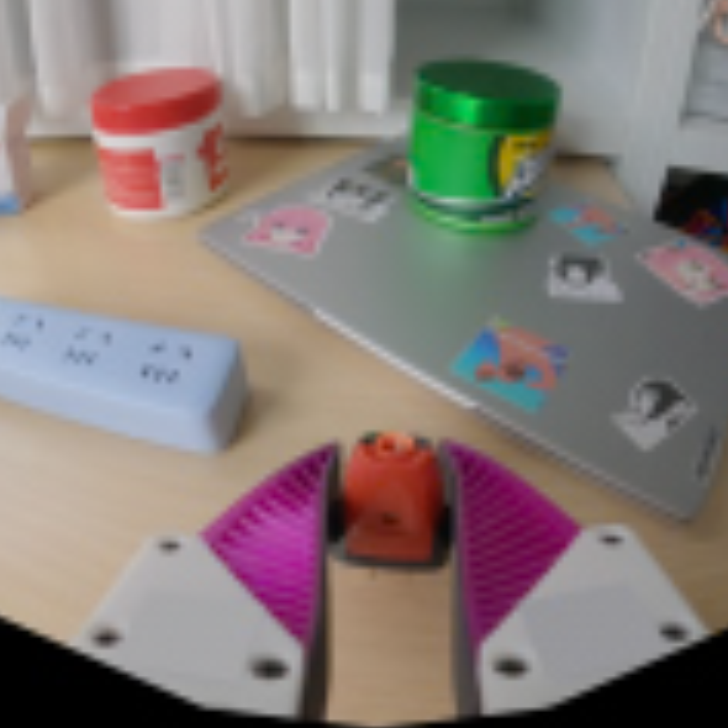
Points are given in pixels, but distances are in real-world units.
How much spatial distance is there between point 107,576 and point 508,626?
0.163m

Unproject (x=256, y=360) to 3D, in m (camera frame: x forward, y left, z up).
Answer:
(0.264, 0.053, 0.000)

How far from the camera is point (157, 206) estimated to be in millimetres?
339

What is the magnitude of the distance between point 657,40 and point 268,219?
35.5cm

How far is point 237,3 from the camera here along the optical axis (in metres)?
0.303

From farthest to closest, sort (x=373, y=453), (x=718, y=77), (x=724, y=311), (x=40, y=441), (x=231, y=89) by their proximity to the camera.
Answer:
1. (x=718, y=77)
2. (x=231, y=89)
3. (x=724, y=311)
4. (x=40, y=441)
5. (x=373, y=453)

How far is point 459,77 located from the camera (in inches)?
11.12

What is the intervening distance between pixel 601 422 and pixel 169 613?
0.626 ft

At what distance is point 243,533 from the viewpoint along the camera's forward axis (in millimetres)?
105

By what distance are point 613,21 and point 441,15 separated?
388mm

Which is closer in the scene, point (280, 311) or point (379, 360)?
point (379, 360)

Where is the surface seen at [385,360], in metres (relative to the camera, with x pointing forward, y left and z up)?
(0.251, -0.010, 0.001)

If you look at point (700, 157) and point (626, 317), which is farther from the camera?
point (700, 157)

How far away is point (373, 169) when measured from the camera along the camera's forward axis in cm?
36.9

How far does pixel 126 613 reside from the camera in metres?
0.077

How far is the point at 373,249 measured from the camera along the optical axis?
302mm

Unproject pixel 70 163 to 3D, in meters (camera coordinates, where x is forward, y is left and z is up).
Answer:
(0.422, 0.275, 0.170)

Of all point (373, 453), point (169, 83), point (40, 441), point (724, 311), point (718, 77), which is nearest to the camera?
point (373, 453)

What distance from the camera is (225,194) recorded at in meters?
0.376

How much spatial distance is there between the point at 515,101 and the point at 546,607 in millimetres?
258

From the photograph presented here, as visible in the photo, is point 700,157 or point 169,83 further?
point 700,157

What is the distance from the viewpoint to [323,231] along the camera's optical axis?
1.033ft

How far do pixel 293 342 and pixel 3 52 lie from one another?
0.377 meters
